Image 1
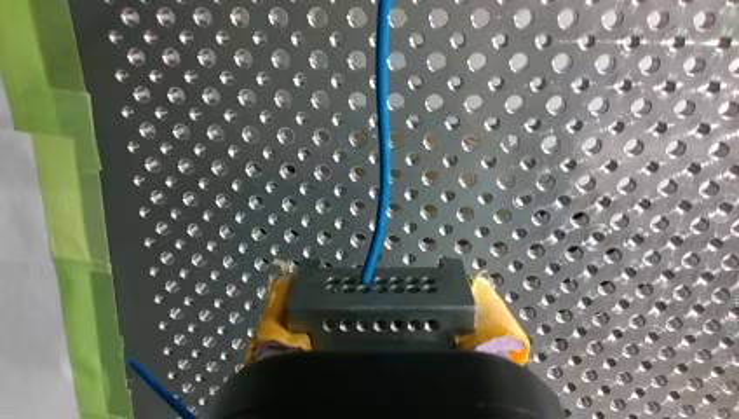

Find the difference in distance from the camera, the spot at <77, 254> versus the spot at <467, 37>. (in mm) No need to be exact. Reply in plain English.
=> The depth of the spot at <77, 254> exceeds that of the spot at <467, 37> by 80 mm.
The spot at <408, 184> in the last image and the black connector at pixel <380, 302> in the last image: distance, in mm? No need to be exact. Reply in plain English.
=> A string stretched from the spot at <408, 184> in the last image to the black connector at pixel <380, 302> in the last image would measure 178 mm.
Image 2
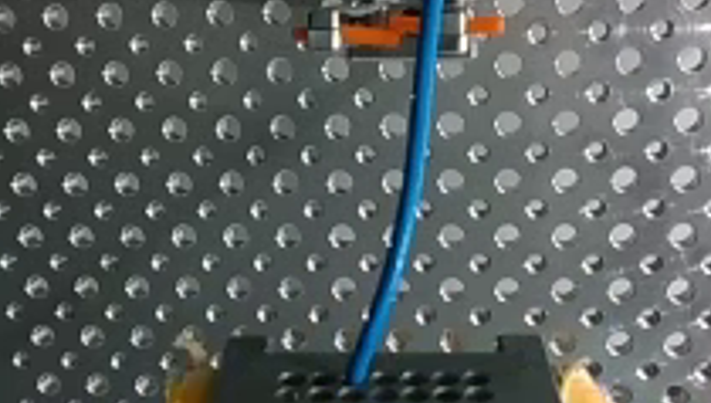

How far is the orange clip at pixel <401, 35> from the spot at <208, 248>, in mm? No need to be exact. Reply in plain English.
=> The real-world distance between the orange clip at pixel <401, 35> and the spot at <208, 248> is approximately 200 mm.
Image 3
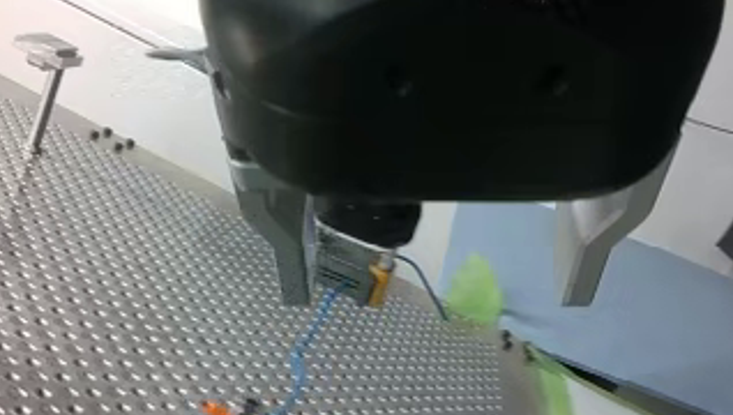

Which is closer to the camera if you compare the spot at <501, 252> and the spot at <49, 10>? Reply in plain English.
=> Between the spot at <501, 252> and the spot at <49, 10>, the one that comes first in depth is the spot at <501, 252>.
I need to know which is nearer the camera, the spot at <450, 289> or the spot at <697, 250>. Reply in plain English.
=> Between the spot at <450, 289> and the spot at <697, 250>, the one closer to the camera is the spot at <450, 289>.
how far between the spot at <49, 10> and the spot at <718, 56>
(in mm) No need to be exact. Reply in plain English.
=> Going straight from the spot at <49, 10> to the spot at <718, 56> covers 1241 mm.
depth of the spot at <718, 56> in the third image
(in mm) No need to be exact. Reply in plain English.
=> The spot at <718, 56> in the third image is at a depth of 1344 mm.
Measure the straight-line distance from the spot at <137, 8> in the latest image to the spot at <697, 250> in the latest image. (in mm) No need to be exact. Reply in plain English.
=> The 3D distance between the spot at <137, 8> in the latest image and the spot at <697, 250> in the latest image comes to 1185 mm.
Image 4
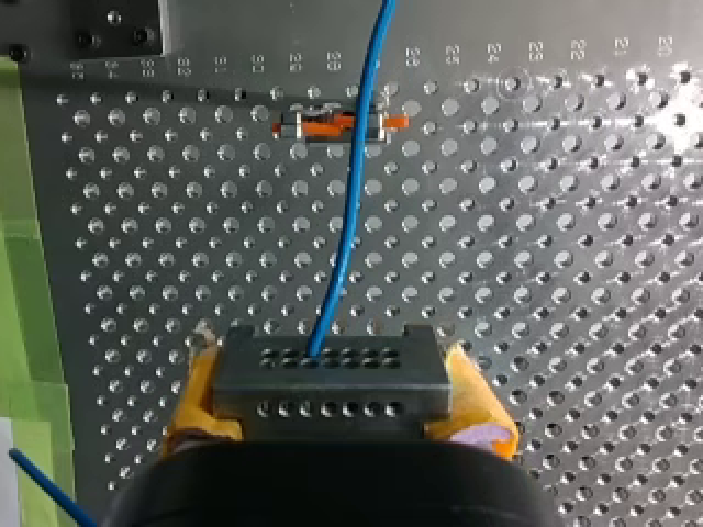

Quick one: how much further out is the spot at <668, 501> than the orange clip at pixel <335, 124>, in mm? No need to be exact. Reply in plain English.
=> The range offset of the spot at <668, 501> beyond the orange clip at pixel <335, 124> is 193 mm.
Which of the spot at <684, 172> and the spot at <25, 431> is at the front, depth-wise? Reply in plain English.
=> From the camera's viewpoint, the closer of the spot at <684, 172> and the spot at <25, 431> is the spot at <684, 172>.
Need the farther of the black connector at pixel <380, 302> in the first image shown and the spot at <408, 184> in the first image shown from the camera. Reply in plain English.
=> Of the pair the black connector at pixel <380, 302> in the first image shown and the spot at <408, 184> in the first image shown, the one farther out is the spot at <408, 184> in the first image shown.
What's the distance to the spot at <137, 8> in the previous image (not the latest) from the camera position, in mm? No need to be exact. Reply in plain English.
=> The spot at <137, 8> in the previous image (not the latest) lies at roughly 1299 mm from the camera.
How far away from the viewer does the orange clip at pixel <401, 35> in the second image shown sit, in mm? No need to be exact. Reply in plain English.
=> The range from the camera to the orange clip at pixel <401, 35> in the second image shown is 196 mm.
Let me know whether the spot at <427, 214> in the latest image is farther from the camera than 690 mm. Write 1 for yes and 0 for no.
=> 0
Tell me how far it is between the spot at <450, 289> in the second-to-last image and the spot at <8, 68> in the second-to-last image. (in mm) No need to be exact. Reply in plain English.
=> Measured in 3D, the distance from the spot at <450, 289> in the second-to-last image to the spot at <8, 68> in the second-to-last image is 953 mm.
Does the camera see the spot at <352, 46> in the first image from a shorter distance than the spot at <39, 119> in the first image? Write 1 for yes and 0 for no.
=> 1
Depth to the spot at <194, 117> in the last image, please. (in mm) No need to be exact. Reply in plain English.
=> The camera is separated from the spot at <194, 117> in the last image by 356 mm.
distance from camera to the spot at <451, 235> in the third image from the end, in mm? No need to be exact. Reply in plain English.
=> The camera sees the spot at <451, 235> in the third image from the end at a depth of 368 mm.
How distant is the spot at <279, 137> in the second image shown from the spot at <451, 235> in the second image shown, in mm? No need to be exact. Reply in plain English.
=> As the crow flies, the spot at <451, 235> in the second image shown to the spot at <279, 137> in the second image shown is 72 mm.
